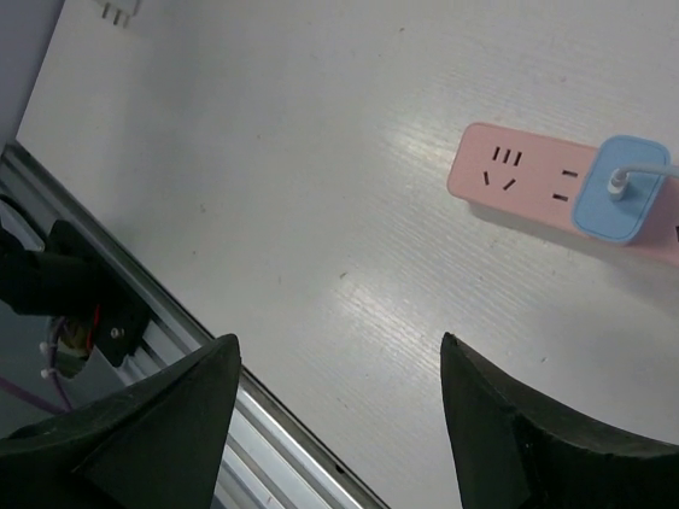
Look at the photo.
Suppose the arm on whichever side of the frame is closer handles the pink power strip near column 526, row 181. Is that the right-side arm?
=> Yes.
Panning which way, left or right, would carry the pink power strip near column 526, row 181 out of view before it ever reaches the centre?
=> Left.
